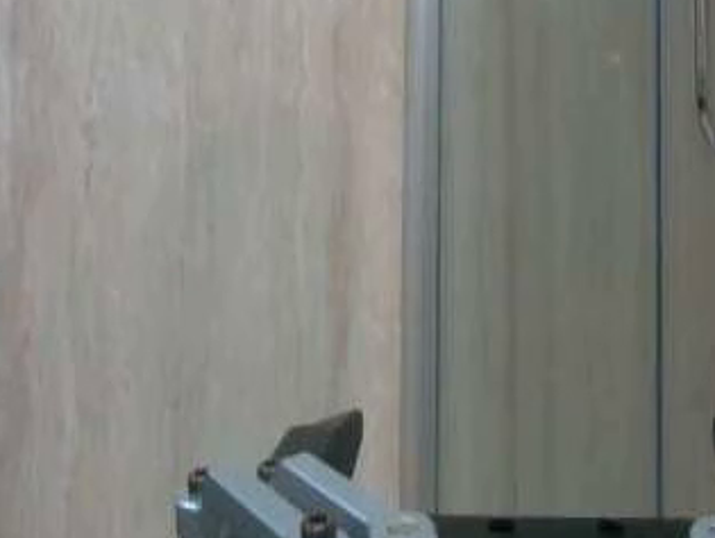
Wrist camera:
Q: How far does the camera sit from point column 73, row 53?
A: 0.746 meters.
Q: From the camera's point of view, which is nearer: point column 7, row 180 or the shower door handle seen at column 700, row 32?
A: The shower door handle seen at column 700, row 32.
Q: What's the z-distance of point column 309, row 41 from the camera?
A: 0.833 meters.
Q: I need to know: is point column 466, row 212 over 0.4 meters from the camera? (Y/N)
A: Y.
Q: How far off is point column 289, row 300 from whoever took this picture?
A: 0.829 meters.
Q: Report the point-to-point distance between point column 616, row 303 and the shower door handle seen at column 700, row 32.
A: 0.188 meters.
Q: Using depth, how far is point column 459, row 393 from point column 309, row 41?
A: 0.340 meters.
